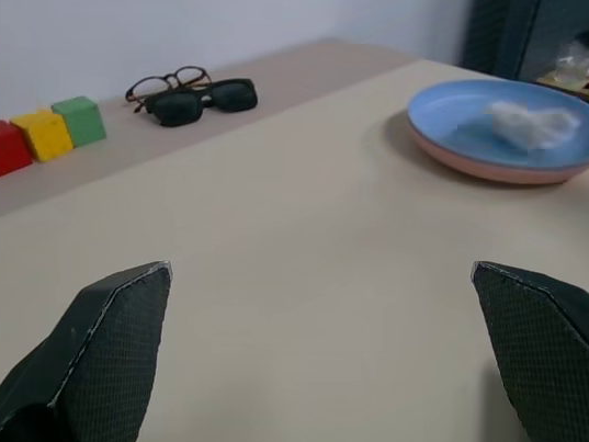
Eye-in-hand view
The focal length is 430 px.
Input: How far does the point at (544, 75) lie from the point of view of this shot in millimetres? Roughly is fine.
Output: 1153 mm from the camera.
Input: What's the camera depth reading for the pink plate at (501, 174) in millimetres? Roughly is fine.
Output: It's 376 mm away.
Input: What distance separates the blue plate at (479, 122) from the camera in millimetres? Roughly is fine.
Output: I'd estimate 477 mm.
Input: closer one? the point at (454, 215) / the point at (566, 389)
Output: The point at (566, 389) is the nearer one.
